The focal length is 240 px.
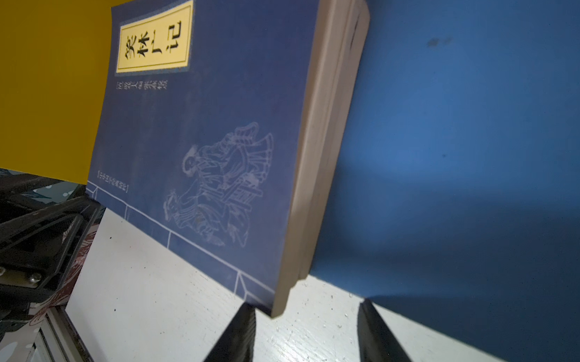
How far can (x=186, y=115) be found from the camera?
119mm

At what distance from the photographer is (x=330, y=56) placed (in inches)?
3.14

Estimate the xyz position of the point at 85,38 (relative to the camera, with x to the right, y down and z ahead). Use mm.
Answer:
(-142, -94, 174)

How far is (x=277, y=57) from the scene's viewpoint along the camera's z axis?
3.31 inches

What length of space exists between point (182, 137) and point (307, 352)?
229mm

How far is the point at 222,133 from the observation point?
10.2 centimetres

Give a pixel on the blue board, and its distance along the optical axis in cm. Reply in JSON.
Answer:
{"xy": [481, 153], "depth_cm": 8.1}

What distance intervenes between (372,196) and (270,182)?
0.147 ft

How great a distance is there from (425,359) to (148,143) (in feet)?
0.82

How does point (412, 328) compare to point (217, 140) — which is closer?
point (217, 140)

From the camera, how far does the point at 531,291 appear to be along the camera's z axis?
0.222ft

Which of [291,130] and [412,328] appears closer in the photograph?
[291,130]

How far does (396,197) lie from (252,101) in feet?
0.22

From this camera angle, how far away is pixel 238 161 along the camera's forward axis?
96mm

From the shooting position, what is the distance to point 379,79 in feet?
0.36

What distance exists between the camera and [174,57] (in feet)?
0.42

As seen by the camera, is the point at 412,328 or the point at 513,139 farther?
the point at 412,328

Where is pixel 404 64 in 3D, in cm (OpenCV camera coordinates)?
(5.2, -4.9, 10.3)
